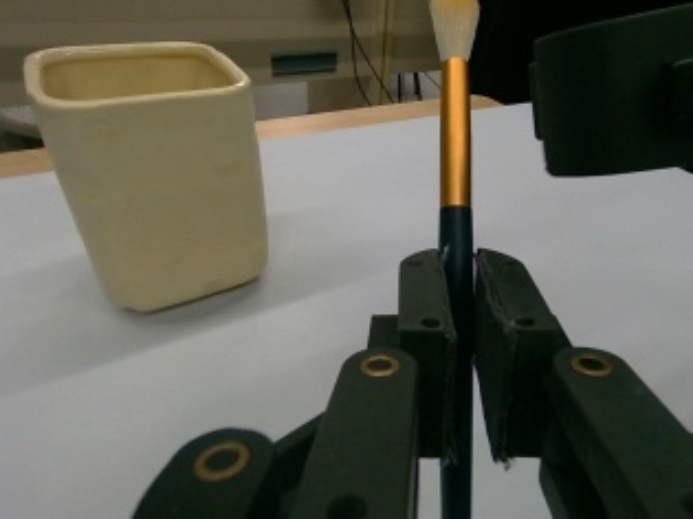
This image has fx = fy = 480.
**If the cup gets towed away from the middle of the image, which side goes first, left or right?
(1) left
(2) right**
(1) left

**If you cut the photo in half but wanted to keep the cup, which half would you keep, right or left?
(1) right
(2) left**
(2) left

